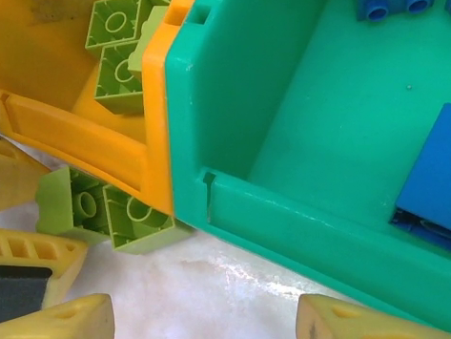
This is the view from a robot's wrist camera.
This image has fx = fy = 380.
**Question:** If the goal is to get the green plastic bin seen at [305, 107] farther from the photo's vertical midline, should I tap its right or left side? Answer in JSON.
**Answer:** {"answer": "left"}

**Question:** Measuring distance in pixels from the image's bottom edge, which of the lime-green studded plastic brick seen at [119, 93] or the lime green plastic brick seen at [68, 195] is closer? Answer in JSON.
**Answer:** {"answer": "the lime green plastic brick"}

